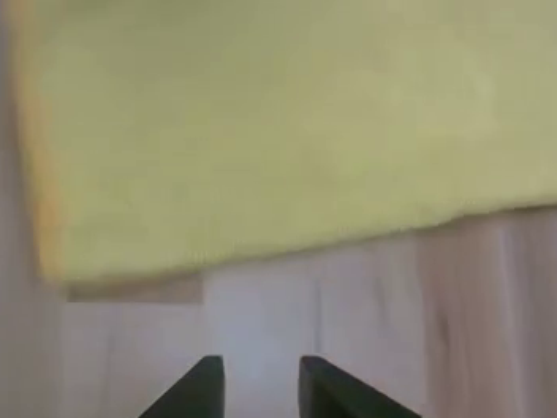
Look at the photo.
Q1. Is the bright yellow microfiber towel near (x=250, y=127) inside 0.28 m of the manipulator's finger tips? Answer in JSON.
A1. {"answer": true}

